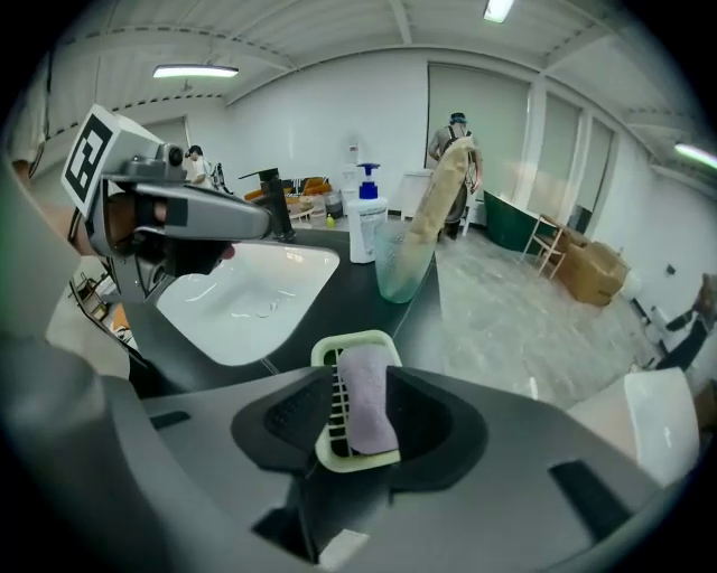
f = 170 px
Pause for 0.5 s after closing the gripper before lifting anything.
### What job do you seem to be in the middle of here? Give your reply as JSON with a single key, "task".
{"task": "picking up or placing a purple bar-shaped item at a pale green slotted dish beside a sink"}

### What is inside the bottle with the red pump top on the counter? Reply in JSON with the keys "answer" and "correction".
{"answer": "The contents can't be seen", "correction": "The pump top is blue, not red"}

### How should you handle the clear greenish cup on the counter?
Grip it gently around its sides and keep it upright so the long item standing in it doesn't tip it over.

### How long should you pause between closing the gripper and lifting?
0.5 s

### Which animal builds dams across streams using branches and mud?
Beavers build dams across streams with branches and mud.

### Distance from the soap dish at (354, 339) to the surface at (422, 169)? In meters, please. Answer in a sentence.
The direct distance between the surface at (422, 169) and the soap dish at (354, 339) works out to 2.81 metres.

